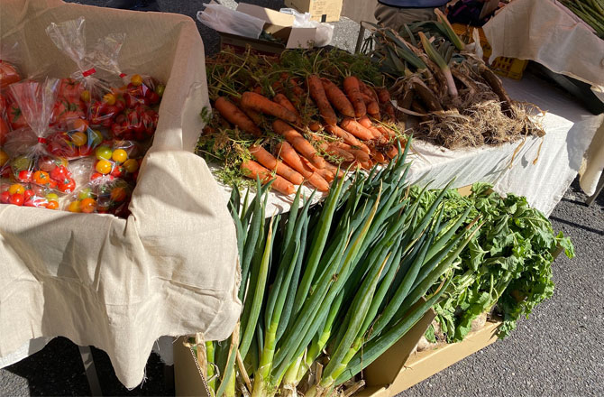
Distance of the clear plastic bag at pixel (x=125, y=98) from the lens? About 1.416 m.
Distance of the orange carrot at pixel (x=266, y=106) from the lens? About 1.511 m.
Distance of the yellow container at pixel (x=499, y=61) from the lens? About 2.216 m.
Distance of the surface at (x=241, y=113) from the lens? About 1.517 m.
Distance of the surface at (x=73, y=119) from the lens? About 1.335 m.
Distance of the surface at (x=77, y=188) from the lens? About 1.271 m.
